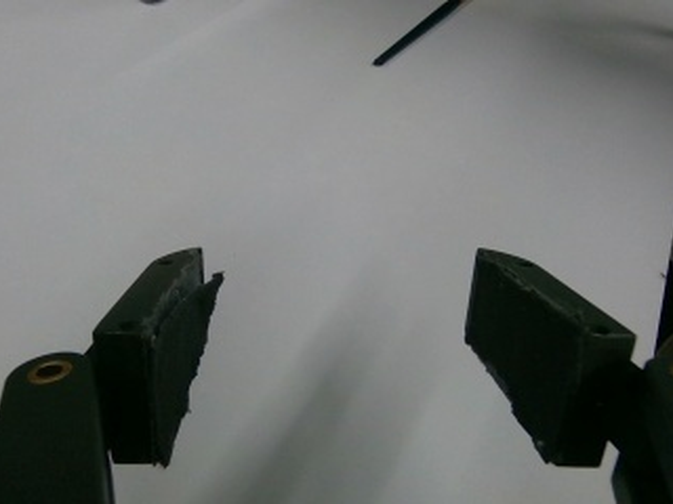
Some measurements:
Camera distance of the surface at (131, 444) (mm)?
Roughly 69 millimeters.

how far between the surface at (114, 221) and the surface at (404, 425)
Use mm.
Roughly 142 millimeters.

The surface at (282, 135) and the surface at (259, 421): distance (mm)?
Roughly 142 millimeters.

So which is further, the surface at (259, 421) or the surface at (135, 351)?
The surface at (259, 421).

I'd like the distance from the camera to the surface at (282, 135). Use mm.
Roughly 233 millimeters.

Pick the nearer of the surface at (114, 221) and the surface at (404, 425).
The surface at (404, 425).

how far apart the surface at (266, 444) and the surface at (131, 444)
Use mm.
Roughly 87 millimeters.

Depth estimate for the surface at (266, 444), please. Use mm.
Roughly 149 millimeters.

